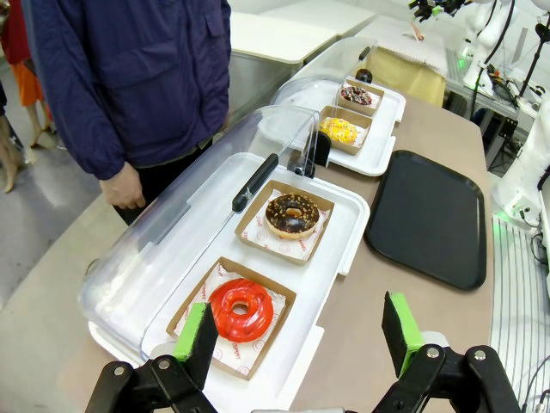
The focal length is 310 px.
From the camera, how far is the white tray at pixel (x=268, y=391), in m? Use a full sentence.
From the viewpoint of this photo, the white tray at pixel (x=268, y=391) is 0.361 m away.
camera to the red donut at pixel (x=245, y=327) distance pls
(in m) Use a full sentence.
The distance between the lens and the red donut at pixel (x=245, y=327) is 0.387 m.
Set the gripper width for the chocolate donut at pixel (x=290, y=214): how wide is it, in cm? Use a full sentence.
For the chocolate donut at pixel (x=290, y=214), the width is 9.2 cm.
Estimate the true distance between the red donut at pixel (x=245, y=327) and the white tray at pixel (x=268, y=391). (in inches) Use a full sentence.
A straight line from the red donut at pixel (x=245, y=327) to the white tray at pixel (x=268, y=391) would be 3.6 in long.
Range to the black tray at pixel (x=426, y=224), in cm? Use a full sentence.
The black tray at pixel (x=426, y=224) lies at roughly 58.6 cm from the camera.
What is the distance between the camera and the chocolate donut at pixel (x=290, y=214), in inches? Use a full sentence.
The distance between the lens and the chocolate donut at pixel (x=290, y=214) is 21.1 in.
